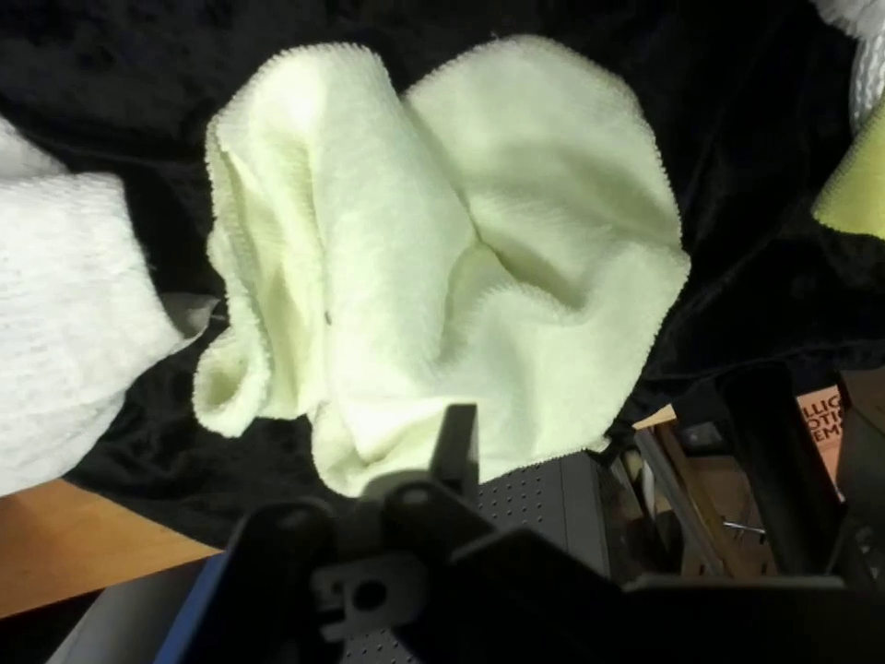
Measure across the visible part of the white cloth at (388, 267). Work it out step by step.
Real size ~ 15.0 cm
Opposite edges: (221, 275), (685, 255)
Size in pixels = sqrt((685 - 221)**2 + (275 - 255)**2) = 464 px
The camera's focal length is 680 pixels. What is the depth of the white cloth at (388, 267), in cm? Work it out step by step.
Distance = focal length * real size / size in pixels = 680 * 15.0 / 464 = 22.0 cm
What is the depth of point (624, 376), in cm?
23.8
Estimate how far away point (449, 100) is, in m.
0.22
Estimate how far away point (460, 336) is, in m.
0.21
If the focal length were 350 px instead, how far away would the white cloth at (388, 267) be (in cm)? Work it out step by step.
Distance = focal length * real size / size in pixels = 350 * 15.0 / 464 = 11.3 cm
